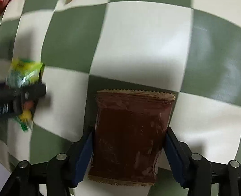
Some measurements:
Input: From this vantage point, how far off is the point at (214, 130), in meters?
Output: 0.095 m
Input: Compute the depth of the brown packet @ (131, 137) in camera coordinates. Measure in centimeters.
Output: 9.5 cm
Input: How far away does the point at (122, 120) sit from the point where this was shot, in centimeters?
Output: 9.5 cm
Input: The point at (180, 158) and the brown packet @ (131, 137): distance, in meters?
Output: 0.038 m
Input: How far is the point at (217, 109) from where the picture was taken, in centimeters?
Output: 9.4 cm
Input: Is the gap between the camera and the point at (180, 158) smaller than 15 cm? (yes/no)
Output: yes
